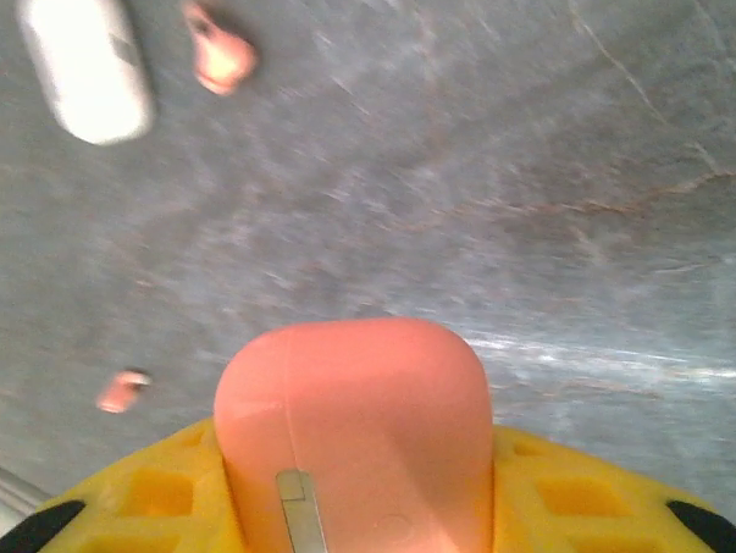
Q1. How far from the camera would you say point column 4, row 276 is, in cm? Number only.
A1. 33.9

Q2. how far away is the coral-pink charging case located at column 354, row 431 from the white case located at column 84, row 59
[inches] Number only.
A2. 7.2

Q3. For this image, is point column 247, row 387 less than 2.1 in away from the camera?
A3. no

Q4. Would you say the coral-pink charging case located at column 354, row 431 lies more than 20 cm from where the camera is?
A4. no

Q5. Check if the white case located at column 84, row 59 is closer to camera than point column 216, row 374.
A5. yes

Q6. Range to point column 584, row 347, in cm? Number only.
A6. 13.9

